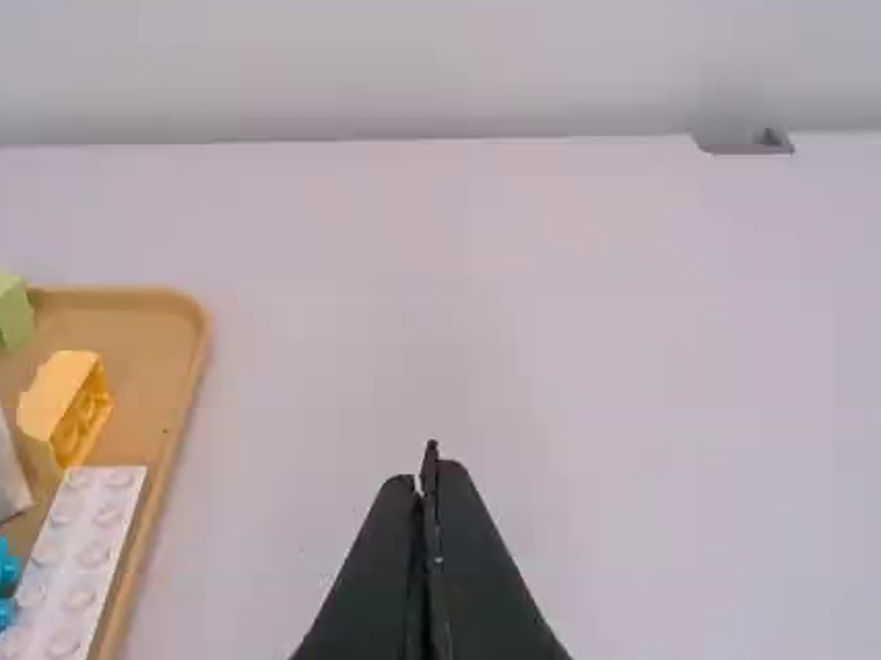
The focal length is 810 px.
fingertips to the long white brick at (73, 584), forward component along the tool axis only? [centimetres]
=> 11.8 centimetres.
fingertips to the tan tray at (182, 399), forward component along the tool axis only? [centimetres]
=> 20.7 centimetres.
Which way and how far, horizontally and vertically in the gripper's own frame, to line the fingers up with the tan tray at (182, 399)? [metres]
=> Left 0.103 metres and down 0.150 metres.
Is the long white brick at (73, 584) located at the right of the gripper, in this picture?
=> Nope.
